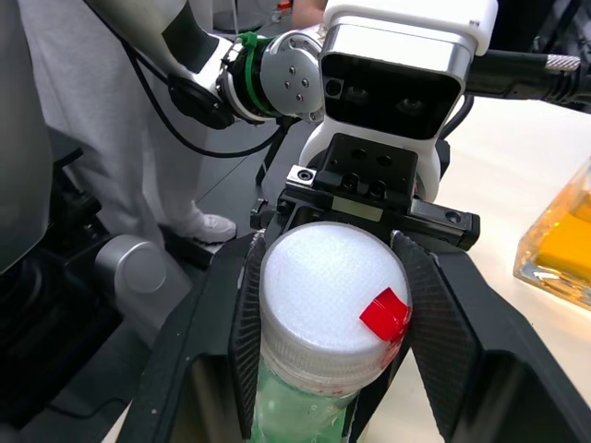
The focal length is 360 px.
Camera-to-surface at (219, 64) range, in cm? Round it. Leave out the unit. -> 29
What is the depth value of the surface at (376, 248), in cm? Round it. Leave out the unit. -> 9
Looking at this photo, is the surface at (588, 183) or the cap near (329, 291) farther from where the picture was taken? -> surface at (588, 183)
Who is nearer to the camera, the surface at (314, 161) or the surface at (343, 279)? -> surface at (343, 279)
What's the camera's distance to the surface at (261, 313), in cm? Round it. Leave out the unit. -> 8
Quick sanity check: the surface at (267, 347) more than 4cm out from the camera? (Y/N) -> Y
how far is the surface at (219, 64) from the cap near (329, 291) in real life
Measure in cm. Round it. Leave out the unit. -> 26
